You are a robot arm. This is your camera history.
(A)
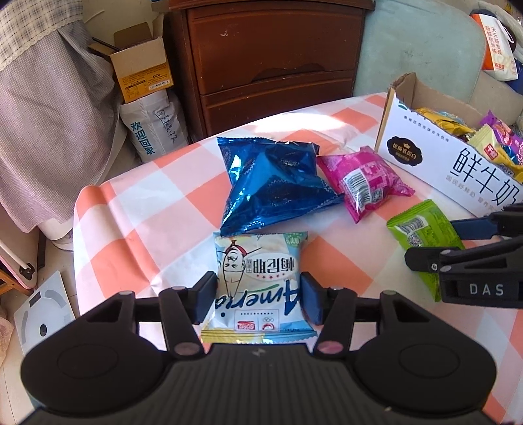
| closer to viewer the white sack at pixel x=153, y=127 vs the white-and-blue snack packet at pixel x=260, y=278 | the white-and-blue snack packet |
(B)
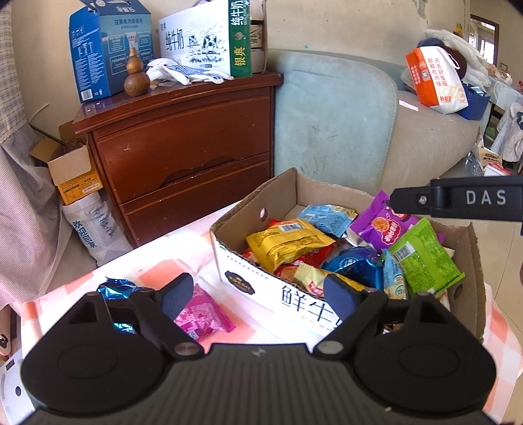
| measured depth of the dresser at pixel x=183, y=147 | 517 mm |
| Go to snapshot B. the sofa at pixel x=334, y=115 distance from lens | 457 mm |
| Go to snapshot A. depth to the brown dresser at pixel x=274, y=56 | 436 mm |
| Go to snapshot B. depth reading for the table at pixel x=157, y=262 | 323 mm |
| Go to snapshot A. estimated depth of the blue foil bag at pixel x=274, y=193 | 167 mm |
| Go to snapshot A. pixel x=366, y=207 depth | 191 mm |
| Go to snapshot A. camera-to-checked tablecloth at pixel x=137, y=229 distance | 197 mm |
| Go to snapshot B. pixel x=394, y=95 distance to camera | 348 mm |
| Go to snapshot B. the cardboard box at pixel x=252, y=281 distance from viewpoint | 247 mm |
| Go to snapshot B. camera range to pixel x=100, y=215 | 600 mm |
